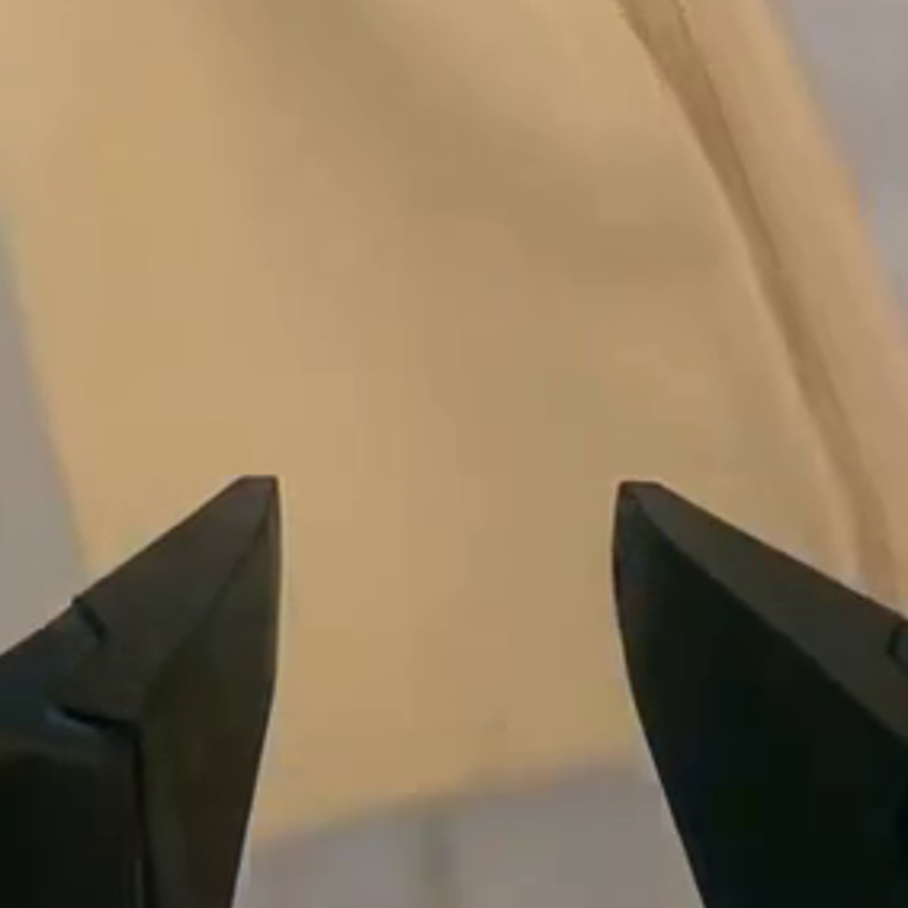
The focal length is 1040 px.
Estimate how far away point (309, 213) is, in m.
0.237
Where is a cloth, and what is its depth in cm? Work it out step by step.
Position in the image: (441, 531)
Edge pixels: (27, 324), (808, 103)
Size in the image = √((808 − 27)² + (324 − 103)²) = 812 px
True size ≈ 18.9 cm
Depth = focal length × true size / size in the image = 1040 × 18.9 / 812 = 24.2 cm
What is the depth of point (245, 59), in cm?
24.5
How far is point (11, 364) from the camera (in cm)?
27.2
